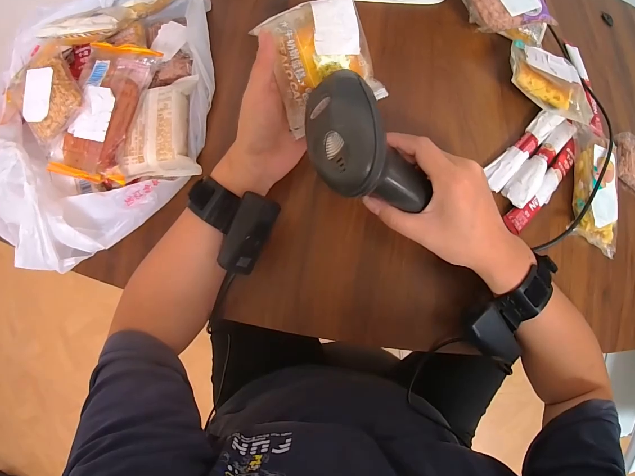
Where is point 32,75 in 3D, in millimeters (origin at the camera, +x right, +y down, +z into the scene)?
(-294, -162, 238)

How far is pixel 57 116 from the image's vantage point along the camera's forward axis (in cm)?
25.8

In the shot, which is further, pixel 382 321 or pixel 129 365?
pixel 382 321

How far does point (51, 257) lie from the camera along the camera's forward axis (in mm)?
280

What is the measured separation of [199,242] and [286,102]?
0.496ft

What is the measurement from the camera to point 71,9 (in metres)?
0.332

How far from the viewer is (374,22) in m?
0.370

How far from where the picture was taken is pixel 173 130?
323mm

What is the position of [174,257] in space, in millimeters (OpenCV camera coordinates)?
(-125, 20, 288)

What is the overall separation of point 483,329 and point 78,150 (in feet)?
1.386

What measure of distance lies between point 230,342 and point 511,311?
0.381 metres

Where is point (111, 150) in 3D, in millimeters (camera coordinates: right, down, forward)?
(-208, -85, 299)

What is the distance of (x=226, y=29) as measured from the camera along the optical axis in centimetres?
38.4

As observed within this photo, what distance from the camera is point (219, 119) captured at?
0.368 meters

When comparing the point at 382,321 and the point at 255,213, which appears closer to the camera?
the point at 255,213

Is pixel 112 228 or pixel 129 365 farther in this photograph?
pixel 112 228

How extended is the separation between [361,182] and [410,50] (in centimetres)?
23.9

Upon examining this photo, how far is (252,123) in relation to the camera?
277 mm

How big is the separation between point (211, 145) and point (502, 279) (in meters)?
0.328

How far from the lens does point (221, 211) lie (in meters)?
0.296

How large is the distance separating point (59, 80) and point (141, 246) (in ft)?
0.681
